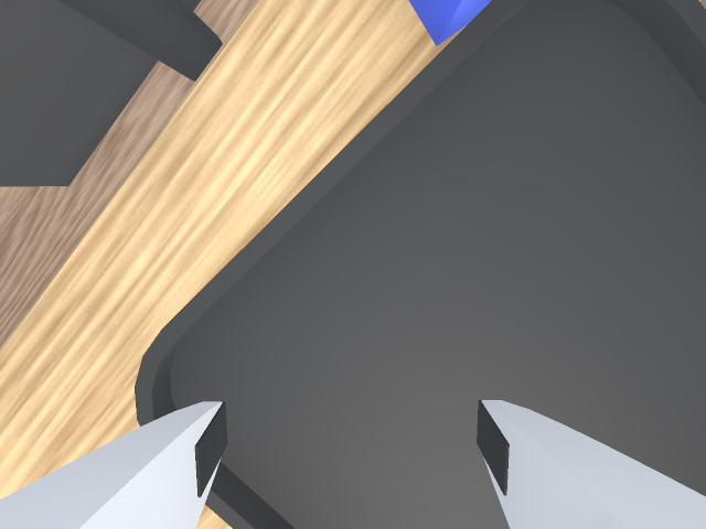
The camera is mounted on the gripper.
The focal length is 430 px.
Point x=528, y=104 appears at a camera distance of 15.7 centimeters.
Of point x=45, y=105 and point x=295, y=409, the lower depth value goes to point x=295, y=409.
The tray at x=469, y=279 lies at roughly 16.9 centimeters from the camera.
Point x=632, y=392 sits 17.7 centimeters from the camera.
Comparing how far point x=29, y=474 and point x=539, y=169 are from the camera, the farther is point x=29, y=474.
